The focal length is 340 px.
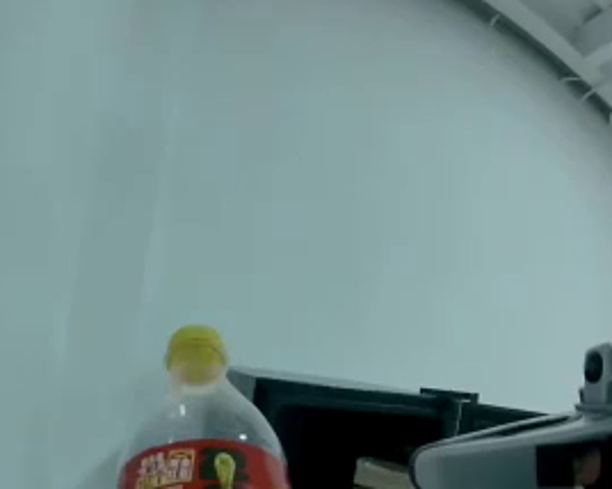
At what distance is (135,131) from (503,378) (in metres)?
1.33

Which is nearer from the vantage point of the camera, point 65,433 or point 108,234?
point 65,433

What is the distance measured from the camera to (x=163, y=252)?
743 mm

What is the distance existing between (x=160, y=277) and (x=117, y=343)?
0.18m

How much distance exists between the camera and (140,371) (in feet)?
2.13

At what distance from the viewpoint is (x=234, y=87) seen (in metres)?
0.95

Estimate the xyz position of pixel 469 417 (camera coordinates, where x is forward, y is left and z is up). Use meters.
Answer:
(0.509, -0.275, -0.256)

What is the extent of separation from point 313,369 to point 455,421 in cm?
38.4

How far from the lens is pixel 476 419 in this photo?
50.1 cm

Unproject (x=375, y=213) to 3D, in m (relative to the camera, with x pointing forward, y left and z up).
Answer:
(1.023, -0.195, 0.088)

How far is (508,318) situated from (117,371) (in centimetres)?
123.3

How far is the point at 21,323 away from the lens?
0.37 meters

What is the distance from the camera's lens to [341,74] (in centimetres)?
112.4

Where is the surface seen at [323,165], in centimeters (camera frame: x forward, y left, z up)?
(99.2, -4.9, 21.5)

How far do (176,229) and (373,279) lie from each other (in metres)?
0.53

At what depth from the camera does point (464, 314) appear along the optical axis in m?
1.08

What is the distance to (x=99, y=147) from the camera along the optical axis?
2.279 feet

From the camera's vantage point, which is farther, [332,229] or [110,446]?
[332,229]

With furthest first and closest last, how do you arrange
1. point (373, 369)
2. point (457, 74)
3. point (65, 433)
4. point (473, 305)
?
1. point (457, 74)
2. point (473, 305)
3. point (373, 369)
4. point (65, 433)

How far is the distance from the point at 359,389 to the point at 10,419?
518 millimetres

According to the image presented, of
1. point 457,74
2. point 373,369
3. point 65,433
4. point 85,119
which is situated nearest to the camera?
point 65,433

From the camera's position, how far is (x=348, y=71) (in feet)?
3.74

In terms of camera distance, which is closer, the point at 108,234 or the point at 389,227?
the point at 108,234
